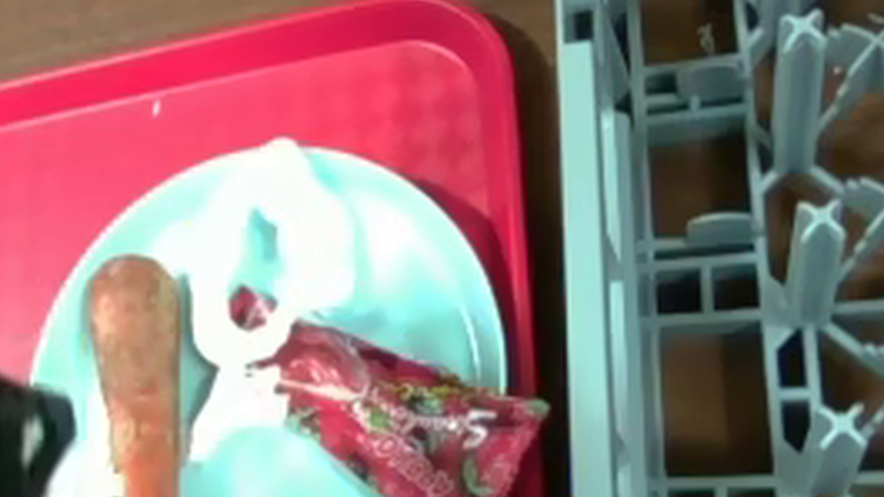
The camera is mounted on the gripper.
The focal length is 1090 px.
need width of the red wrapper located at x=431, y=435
4.2 cm.
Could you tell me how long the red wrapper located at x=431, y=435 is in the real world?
7.7 cm.
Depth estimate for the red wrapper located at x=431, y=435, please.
34.1 cm.
